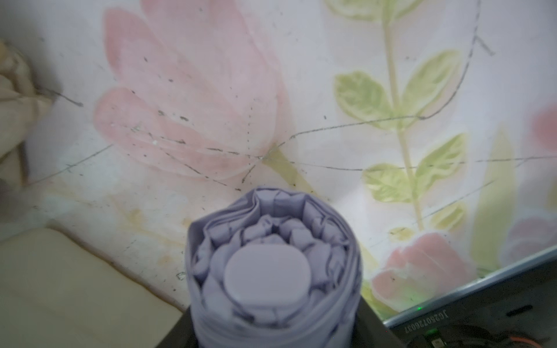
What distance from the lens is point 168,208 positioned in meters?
0.133

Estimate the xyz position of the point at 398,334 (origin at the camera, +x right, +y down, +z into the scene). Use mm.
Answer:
(93, 116, 147)

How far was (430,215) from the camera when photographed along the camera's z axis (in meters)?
0.122

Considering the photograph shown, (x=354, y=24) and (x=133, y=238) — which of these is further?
(x=133, y=238)

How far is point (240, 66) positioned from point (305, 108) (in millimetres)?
38

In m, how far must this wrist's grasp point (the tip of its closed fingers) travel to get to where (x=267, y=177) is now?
0.053

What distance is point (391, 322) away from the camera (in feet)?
0.506

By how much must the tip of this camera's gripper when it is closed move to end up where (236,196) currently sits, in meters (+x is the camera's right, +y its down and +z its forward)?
(-0.026, -0.035, 0.031)

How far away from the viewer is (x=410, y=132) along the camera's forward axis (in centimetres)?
10.4

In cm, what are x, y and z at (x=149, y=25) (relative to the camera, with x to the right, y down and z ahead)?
(-6.1, -6.5, 9.3)

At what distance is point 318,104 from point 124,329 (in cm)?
18.1

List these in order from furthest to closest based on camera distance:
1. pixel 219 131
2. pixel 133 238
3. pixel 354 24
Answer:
1. pixel 133 238
2. pixel 219 131
3. pixel 354 24

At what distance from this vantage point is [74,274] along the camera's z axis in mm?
131

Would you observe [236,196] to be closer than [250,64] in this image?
No

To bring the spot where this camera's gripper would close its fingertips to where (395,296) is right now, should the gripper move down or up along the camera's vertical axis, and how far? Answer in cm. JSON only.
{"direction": "down", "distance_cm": 4.5}

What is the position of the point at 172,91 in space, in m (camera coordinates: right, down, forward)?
(-0.055, -0.039, 0.104)

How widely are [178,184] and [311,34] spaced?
0.360 ft

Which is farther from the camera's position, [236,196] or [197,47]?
[236,196]

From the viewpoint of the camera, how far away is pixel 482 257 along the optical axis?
0.143m

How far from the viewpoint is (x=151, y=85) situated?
10.4cm

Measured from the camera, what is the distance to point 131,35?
95 millimetres

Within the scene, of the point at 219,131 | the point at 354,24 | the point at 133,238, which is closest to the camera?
the point at 354,24

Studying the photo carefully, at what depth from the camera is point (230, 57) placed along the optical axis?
96 mm

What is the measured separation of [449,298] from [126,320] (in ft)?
0.812

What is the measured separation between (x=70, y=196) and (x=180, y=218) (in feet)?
0.252

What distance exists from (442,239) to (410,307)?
69 mm

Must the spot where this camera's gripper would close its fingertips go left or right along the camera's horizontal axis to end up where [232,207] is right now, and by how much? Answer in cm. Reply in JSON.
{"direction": "left", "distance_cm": 1.7}
